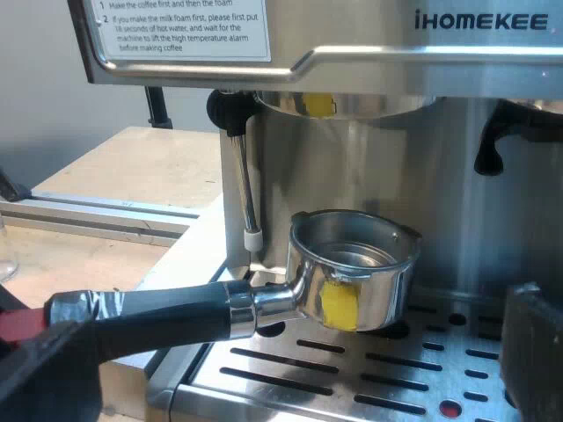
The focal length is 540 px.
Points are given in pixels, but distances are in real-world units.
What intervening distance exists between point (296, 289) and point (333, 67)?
0.342 ft

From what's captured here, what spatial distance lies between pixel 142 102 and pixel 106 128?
0.136 metres

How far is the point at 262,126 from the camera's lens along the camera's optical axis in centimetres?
33.6

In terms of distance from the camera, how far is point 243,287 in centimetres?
24.3

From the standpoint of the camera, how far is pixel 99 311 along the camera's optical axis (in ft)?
0.715

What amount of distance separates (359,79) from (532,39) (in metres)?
0.056

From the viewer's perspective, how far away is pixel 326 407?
282mm

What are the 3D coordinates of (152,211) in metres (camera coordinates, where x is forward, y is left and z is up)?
(0.542, 0.138, 0.010)

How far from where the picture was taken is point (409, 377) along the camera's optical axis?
0.295 metres

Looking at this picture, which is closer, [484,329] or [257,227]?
[484,329]

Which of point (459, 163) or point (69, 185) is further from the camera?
point (69, 185)

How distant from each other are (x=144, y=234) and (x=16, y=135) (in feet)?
3.385

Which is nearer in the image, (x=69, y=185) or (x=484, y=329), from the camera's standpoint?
(x=484, y=329)

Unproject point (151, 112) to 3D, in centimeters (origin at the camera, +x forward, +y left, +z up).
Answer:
(96.2, 24.5, 19.3)

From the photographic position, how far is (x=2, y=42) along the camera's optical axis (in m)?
1.253

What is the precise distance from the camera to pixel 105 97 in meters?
1.258

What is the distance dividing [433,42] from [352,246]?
0.409 ft

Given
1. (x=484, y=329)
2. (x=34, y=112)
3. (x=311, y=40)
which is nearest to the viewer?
(x=311, y=40)

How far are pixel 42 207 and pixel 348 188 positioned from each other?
1.222ft

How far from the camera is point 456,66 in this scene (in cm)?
17.9

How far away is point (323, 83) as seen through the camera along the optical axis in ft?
0.640

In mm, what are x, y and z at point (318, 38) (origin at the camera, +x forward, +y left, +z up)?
(188, -10, 64)

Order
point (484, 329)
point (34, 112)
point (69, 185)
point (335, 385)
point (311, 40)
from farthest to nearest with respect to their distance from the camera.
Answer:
point (34, 112) → point (69, 185) → point (484, 329) → point (335, 385) → point (311, 40)
